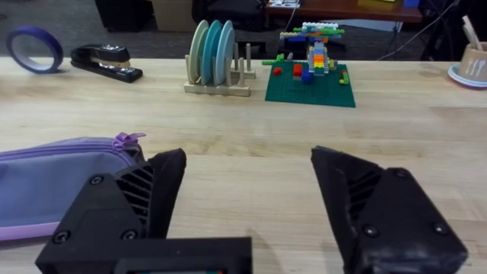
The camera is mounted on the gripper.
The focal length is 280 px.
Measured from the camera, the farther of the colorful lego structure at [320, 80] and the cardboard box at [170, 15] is the cardboard box.
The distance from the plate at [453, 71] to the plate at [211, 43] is 485 millimeters.
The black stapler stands 60 millimeters high.
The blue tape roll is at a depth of 586 millimeters.
